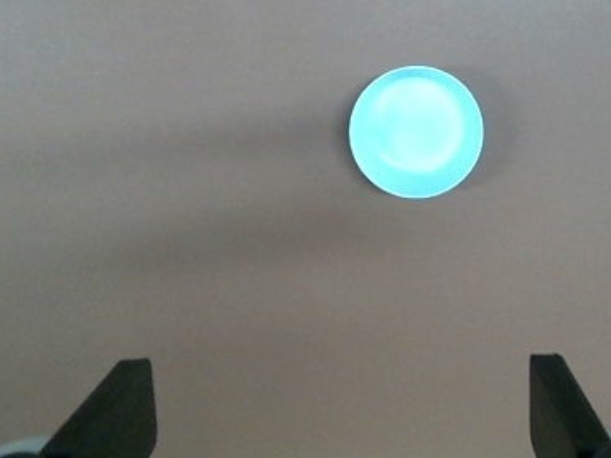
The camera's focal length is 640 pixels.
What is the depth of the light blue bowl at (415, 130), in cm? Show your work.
Physical size ≈ 12.4 cm
Edges: (349, 132), (483, 132)
Size in pixels = 483 - 349 = 134 px
Distance from the camera = focal length · physical size / size in pixels = 640 · 12.4 / 134 = 59.2 cm
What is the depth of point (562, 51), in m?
0.60
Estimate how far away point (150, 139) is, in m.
0.62
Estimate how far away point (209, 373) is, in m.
0.66
